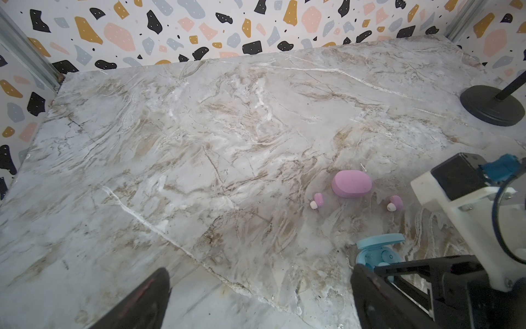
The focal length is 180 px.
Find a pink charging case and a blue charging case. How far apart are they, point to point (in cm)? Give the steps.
Pink charging case: pixel (351, 182), depth ≈ 29.8 cm
Blue charging case: pixel (377, 255), depth ≈ 25.2 cm
Difference in the image plane ≈ 9.2 cm
Depth difference = 29.8 − 25.2 = 4.6 cm
Distance = √(difference in the image plane² + depth difference²) = √(9.2² + 4.6²) = 10.3 cm
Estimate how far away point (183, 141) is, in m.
0.368
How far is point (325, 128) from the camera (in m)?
0.388
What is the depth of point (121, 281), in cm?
24.9
